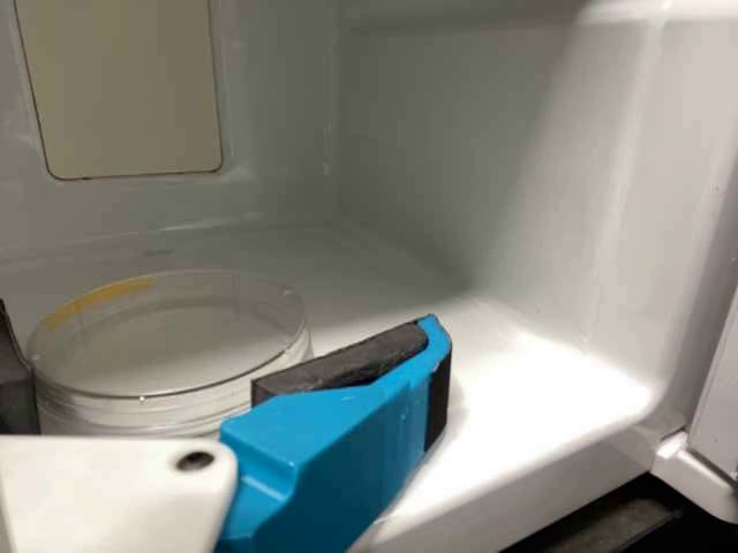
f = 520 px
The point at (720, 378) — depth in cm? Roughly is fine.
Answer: 17 centimetres from the camera.
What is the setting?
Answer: Inside a white, box-like compartment
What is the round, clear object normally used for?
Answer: It is normally used to hold samples or grow cultures in a lab.
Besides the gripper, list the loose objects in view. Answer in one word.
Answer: Dish
